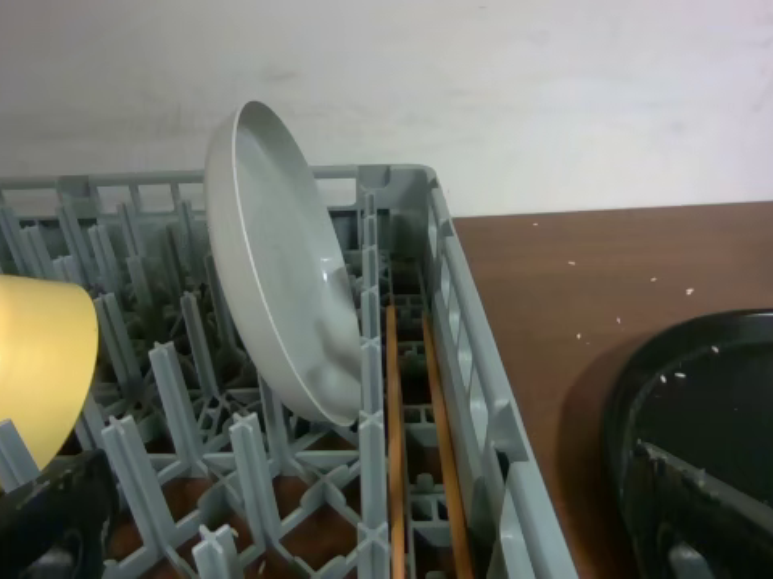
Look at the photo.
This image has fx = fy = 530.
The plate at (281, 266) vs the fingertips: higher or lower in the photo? Higher.
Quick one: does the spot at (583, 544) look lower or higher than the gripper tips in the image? Lower.
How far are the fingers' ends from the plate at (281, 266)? Approx. 24.3 cm.
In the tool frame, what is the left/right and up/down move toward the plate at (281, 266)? Left 5.7 cm, down 5.8 cm.
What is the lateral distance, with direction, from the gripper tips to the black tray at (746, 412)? Right 24.0 cm.
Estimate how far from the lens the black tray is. Approx. 33.2 cm.
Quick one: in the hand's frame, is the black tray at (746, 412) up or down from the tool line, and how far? Down 14.5 cm.
